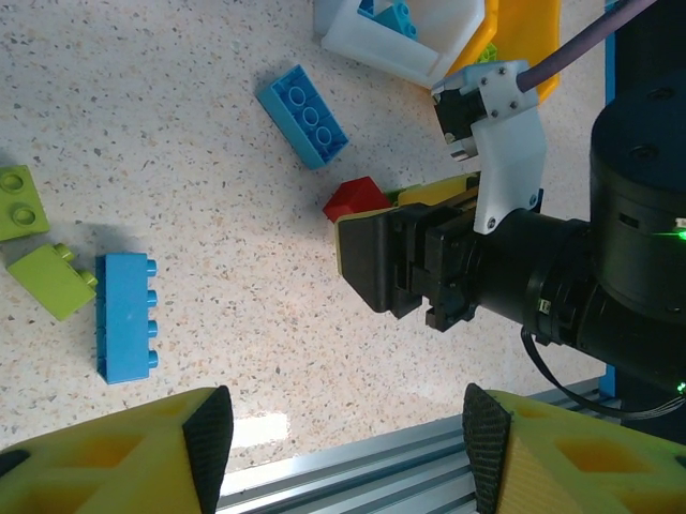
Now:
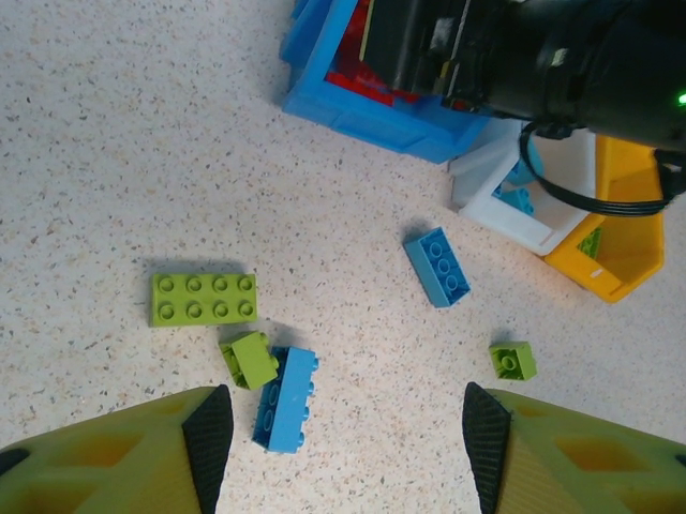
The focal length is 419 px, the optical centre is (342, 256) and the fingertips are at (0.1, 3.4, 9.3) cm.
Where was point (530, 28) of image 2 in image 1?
out of view
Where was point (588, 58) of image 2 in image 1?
out of view
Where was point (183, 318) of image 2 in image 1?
out of view
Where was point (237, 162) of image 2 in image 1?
out of view
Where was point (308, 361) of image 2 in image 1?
[138, 266]
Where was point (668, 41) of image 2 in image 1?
out of view
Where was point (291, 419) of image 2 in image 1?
[132, 339]
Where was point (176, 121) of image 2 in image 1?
out of view
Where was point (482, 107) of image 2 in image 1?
out of view
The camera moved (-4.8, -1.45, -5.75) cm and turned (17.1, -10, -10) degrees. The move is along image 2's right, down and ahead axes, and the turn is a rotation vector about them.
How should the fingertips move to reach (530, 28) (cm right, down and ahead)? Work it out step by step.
Match in image 1: out of view, so can't triangulate
Depth by eye ≈ 19.8 cm
Right of the camera ≈ 9.0 cm
Down from the camera ≈ -10.9 cm
From the fingertips = (right, down, depth) - fingertips = (9.0, -10.9, 19.8) - (0.1, 3.4, 9.3) = (8.9, -14.3, 10.5) cm
Between the fingers? no
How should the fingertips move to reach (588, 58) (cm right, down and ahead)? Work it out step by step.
Match in image 1: out of view, so can't triangulate
Depth by eye ≈ 18.0 cm
Right of the camera ≈ 10.7 cm
Down from the camera ≈ -8.6 cm
From the fingertips = (right, down, depth) - fingertips = (10.7, -8.6, 18.0) - (0.1, 3.4, 9.3) = (10.6, -12.0, 8.7) cm
Between the fingers? no
